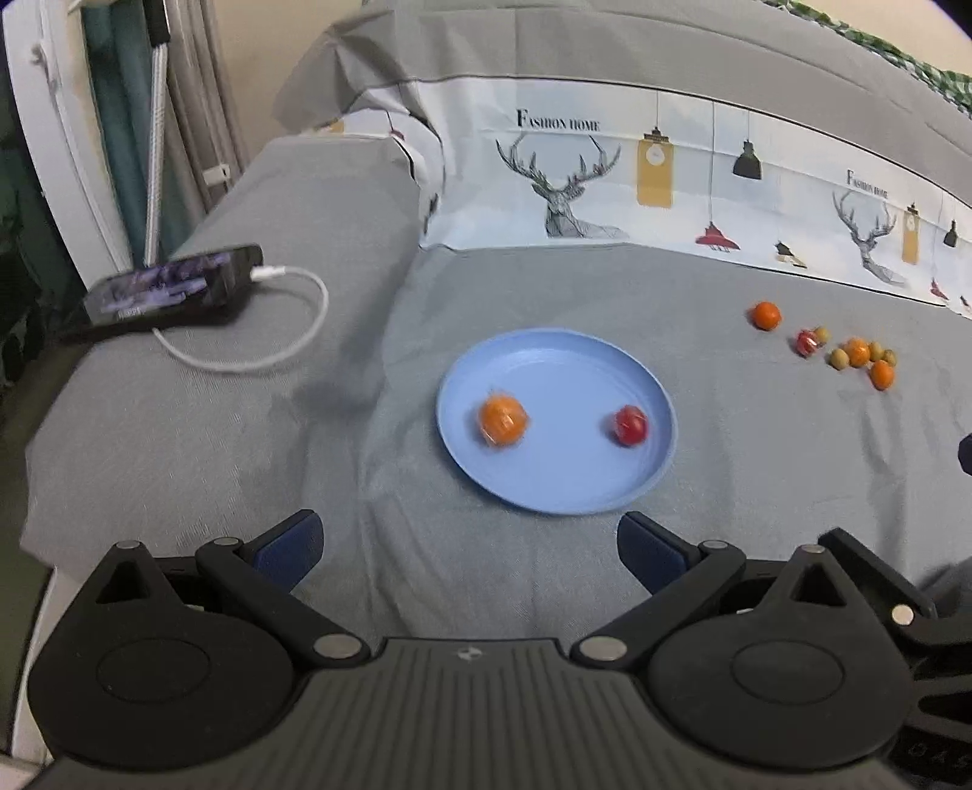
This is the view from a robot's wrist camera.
Under the convention that brightness falls off with distance from the lens in a depth image, which object shows up more dimly, the red fruit at pixel <629, 420> or the black phone?
=> the red fruit
If the camera were focused on the red fruit at pixel <629, 420>, would switching to the black phone mean focusing farther away?
=> no
Which side of the image is free of the black phone, right or left?
=> right
Tap the red fruit at pixel <629, 420> on its side nearest the black phone. Does it scoot left or right as the camera sees it?
=> right
If the photo is trimmed a little at a time from the bottom, which of the red fruit at pixel <629, 420> or the black phone gets cut off first?
=> the red fruit
